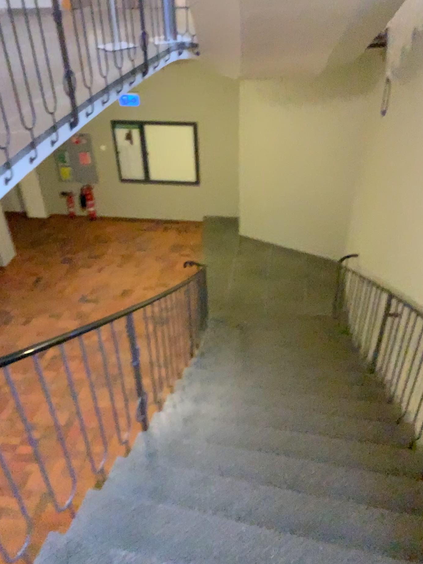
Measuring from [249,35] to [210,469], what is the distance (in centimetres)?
310

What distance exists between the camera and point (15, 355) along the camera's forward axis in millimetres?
1687

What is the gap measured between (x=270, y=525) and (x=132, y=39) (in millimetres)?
3805

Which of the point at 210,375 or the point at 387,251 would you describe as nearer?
the point at 210,375

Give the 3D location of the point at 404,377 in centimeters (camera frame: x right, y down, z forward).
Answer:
(138, 69, 352)

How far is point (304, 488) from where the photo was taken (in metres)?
2.46

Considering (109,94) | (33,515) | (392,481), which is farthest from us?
(109,94)

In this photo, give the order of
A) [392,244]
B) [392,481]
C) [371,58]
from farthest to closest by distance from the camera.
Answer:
[371,58] > [392,244] > [392,481]

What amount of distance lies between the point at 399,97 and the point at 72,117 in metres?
2.86

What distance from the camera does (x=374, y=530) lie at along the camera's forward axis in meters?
2.17

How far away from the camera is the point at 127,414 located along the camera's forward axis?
104 inches

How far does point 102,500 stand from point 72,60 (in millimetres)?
2686

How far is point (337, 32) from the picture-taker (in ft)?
12.2

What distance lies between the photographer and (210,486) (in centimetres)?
239

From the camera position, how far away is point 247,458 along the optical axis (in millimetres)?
2706

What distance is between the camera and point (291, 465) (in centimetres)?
268

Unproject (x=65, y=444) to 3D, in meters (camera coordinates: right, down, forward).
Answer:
(-0.60, 0.67, 2.02)

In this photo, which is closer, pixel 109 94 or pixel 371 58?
pixel 109 94

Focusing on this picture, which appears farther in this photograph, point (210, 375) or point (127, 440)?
point (210, 375)

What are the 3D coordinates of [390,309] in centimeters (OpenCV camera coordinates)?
(144, 22, 395)

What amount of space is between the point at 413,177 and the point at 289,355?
1966mm

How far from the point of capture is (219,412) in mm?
3296

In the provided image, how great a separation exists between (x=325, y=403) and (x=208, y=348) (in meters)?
1.50
